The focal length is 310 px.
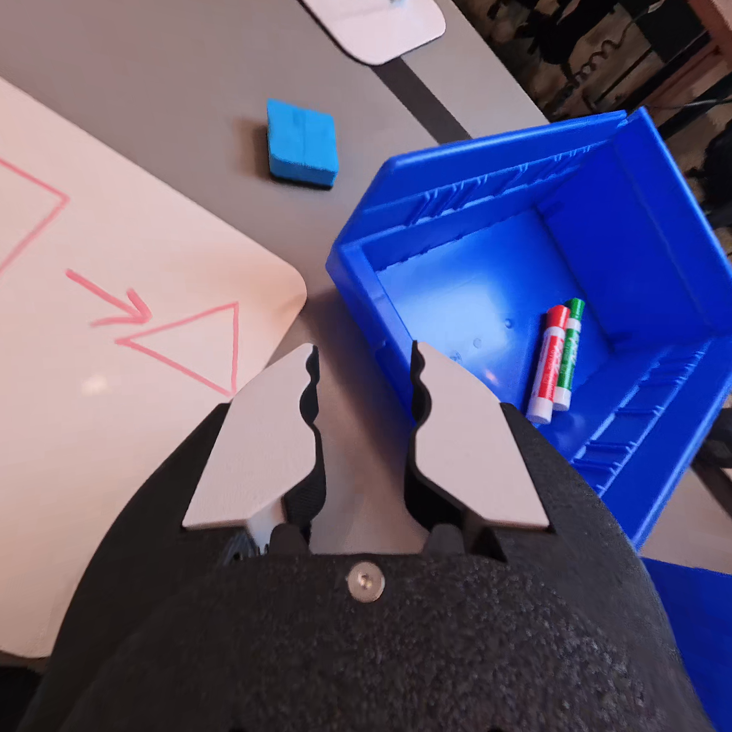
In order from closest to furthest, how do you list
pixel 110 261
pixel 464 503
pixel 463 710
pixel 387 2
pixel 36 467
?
pixel 463 710, pixel 464 503, pixel 36 467, pixel 110 261, pixel 387 2

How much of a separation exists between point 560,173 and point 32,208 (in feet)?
1.26

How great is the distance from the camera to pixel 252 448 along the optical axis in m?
0.08

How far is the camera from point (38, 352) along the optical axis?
15.4 cm

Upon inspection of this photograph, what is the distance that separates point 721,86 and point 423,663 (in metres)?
1.51

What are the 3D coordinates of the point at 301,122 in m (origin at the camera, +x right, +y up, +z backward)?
(-0.047, 0.177, -0.222)

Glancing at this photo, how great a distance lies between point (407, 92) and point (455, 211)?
0.593 ft

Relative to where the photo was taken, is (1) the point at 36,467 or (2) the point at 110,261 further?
(2) the point at 110,261

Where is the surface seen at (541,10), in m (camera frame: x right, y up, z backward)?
(0.902, 1.827, -1.578)

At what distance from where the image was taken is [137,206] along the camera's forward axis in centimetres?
18.7

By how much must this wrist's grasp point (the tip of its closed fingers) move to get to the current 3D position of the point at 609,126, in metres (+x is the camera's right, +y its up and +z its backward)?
(0.191, 0.180, -0.096)

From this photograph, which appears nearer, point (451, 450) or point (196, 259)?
point (451, 450)

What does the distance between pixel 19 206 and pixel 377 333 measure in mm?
204

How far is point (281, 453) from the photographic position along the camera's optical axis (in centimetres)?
7.7

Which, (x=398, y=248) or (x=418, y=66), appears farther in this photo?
(x=418, y=66)

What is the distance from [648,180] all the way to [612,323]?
134mm

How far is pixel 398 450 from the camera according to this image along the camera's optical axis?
0.22m

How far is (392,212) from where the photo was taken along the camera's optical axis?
0.17 metres

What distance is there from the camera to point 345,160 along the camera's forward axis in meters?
0.26

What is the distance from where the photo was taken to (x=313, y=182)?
0.23m

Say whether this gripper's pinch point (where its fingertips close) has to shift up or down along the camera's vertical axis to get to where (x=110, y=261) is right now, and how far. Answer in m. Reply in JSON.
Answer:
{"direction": "up", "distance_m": 0.051}

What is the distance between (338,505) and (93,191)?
0.24 m

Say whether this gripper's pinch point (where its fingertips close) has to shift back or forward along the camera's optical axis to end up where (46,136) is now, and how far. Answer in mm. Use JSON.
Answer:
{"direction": "forward", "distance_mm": 32}

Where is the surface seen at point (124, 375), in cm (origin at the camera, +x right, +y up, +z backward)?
(-13.0, -0.5, -16.6)

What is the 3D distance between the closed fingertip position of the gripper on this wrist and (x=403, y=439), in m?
0.10

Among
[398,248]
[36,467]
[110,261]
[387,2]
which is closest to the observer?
[36,467]

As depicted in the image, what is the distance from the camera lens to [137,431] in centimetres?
16.3
